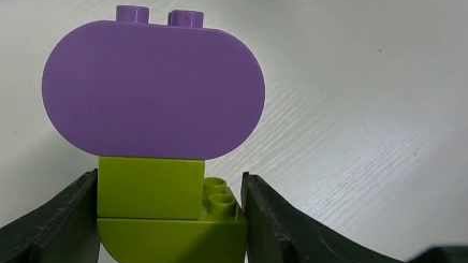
To fit around the yellow-green lego near (137,187), the fingers should spread two centimetres.
The yellow-green lego near (137,187) has a depth from the camera of twelve centimetres.
End to end, the yellow-green lego near (137,187) spans about three centimetres.
